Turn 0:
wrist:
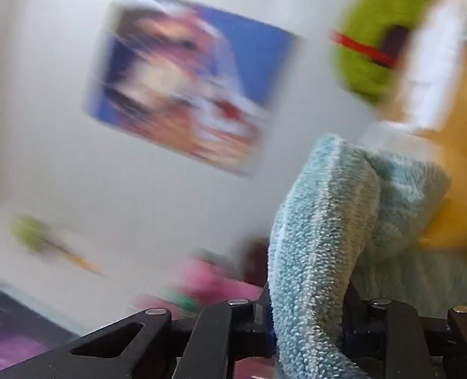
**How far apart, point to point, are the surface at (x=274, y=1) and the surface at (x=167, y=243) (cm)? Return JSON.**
{"result_cm": 132}

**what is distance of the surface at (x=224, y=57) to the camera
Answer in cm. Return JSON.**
{"result_cm": 162}

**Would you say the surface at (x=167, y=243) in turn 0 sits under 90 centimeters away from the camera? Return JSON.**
{"result": false}

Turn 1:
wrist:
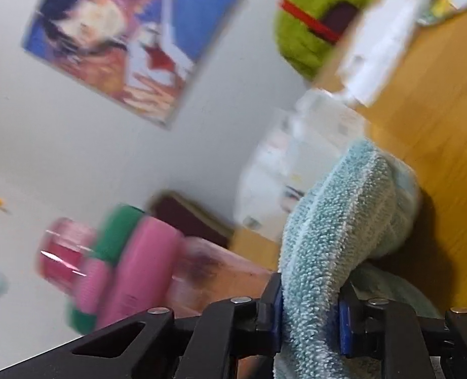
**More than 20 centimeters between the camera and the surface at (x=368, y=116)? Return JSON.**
{"result": true}

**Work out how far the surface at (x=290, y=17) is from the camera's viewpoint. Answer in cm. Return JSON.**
{"result_cm": 134}

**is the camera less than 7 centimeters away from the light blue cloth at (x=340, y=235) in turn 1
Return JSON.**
{"result": false}

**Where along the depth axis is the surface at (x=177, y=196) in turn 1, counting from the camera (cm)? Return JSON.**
{"result_cm": 180}

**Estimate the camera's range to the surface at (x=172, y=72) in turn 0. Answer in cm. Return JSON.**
{"result_cm": 171}

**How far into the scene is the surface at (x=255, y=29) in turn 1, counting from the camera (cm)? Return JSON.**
{"result_cm": 151}

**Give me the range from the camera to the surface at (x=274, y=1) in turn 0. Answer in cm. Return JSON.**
{"result_cm": 148}

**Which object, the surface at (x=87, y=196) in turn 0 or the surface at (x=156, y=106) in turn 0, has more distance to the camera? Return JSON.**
{"result": "surface at (x=87, y=196) in turn 0"}

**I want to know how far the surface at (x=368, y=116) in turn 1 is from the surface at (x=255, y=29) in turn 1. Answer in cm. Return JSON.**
{"result_cm": 127}

